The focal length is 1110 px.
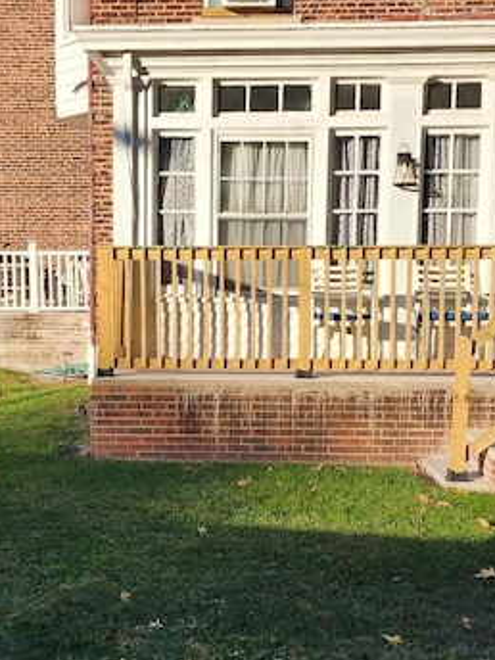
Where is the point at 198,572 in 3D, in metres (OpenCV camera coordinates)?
(-0.28, 1.39, 6.31)

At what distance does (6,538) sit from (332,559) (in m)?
2.07

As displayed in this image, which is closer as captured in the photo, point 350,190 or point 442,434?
point 442,434

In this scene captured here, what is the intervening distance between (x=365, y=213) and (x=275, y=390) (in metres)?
3.31

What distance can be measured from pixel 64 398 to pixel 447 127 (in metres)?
5.20

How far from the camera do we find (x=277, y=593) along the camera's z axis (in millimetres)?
6000

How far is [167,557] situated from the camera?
6602mm

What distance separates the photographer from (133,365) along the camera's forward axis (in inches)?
373

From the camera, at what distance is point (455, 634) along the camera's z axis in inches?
216

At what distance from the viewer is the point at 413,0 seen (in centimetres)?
1187

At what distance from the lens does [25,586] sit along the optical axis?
19.7 feet

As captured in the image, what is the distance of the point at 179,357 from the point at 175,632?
14.3ft

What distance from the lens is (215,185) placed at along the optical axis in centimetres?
1181

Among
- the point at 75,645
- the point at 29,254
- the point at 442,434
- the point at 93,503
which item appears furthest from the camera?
the point at 29,254

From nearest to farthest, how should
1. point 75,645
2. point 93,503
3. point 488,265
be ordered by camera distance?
point 75,645 → point 93,503 → point 488,265

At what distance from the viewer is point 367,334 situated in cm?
1061

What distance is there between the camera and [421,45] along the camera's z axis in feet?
36.5

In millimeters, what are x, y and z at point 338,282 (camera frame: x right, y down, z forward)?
(919, -474, 11508)

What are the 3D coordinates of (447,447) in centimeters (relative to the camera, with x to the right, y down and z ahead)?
(165, 98, 932)

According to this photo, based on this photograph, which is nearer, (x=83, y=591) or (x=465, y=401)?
(x=83, y=591)

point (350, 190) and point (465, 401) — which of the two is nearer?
point (465, 401)

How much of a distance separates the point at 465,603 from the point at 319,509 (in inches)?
77.9

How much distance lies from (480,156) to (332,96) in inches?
64.6
